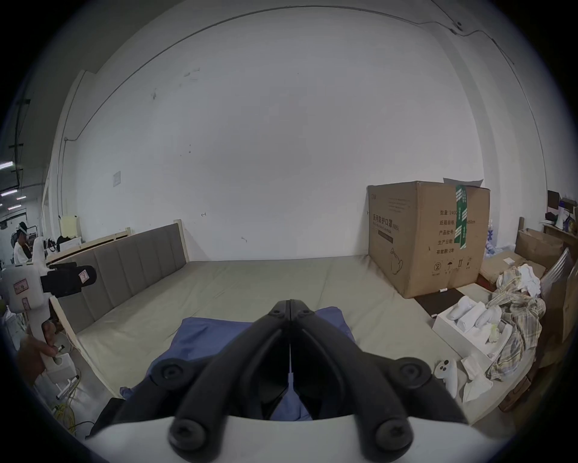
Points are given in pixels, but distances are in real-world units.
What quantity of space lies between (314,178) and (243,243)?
0.708 m

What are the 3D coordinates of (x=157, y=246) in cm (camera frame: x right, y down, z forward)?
(-95.3, 10.9, 100.6)

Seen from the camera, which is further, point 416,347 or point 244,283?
point 244,283

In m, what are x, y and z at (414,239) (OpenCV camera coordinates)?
(0.497, 0.031, 0.556)

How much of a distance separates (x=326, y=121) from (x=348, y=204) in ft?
2.035

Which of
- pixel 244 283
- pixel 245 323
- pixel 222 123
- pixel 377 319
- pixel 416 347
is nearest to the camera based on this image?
pixel 416 347

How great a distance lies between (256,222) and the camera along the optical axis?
1.242m

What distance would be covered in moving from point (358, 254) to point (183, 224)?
57.46 inches

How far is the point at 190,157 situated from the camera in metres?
1.189

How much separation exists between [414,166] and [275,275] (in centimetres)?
126.6

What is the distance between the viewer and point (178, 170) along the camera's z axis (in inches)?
48.05

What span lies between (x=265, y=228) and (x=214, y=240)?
0.447 metres

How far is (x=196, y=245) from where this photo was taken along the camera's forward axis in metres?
1.339

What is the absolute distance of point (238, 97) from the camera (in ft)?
3.450

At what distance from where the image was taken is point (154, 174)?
124.5cm

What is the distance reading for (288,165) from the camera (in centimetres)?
113.0

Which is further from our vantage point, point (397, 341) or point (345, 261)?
point (345, 261)

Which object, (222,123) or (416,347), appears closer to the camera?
(416,347)

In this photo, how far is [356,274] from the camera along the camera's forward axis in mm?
893

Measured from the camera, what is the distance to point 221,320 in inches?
23.43

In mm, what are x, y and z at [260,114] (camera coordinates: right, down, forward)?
(-208, -870, 1068)

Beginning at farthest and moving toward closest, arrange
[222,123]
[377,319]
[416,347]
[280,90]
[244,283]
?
[222,123] → [280,90] → [244,283] → [377,319] → [416,347]

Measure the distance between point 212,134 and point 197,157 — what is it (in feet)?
0.731
